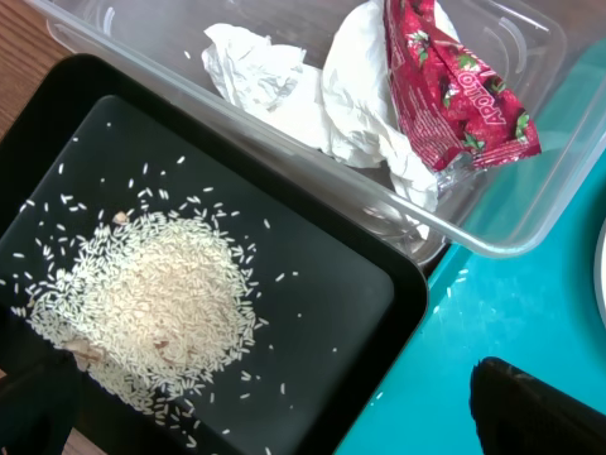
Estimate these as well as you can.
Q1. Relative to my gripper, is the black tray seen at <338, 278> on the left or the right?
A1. Right.

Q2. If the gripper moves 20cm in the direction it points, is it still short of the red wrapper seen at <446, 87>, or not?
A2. No.

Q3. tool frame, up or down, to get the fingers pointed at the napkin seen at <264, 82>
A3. Up.

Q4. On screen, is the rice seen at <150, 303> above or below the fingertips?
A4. Above.

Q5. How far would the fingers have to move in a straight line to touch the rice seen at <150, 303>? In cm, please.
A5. 19.7cm.

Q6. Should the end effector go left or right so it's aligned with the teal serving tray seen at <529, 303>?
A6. Right.

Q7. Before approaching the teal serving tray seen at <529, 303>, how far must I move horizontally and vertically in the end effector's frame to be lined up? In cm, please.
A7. 15.8cm to the right and 8.3cm down.

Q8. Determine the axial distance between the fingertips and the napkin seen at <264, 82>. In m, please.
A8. 0.157m.

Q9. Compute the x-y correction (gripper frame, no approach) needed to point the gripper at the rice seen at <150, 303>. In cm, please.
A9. 8.4cm to the left and 9.3cm down.

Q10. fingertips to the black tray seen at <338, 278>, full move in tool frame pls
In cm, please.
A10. 4.0cm to the right, 7.5cm down and 15.4cm forward.

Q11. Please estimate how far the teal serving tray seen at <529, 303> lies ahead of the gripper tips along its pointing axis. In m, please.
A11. 0.138m.

